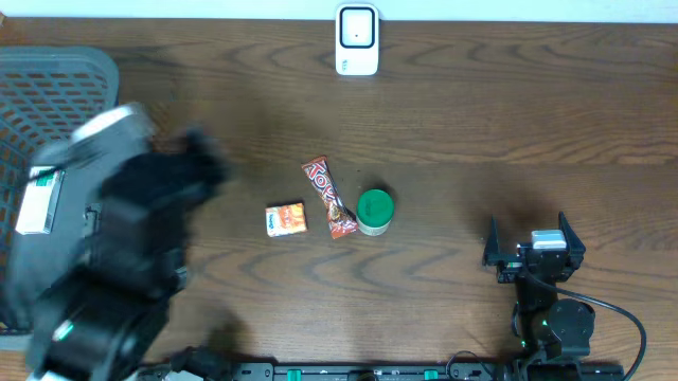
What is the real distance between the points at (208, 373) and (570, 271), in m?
0.53
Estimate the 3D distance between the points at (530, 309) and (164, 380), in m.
0.51
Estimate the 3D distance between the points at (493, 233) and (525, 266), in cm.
6.9
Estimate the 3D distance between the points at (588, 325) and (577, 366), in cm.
9.5
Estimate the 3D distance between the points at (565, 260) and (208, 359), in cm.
55.4
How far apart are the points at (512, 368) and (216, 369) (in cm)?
42.7
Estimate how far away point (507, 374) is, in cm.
70.2
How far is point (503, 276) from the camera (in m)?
0.72
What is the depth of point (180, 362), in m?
0.68
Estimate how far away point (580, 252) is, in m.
0.69
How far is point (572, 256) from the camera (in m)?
0.71
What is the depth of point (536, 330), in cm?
63.4
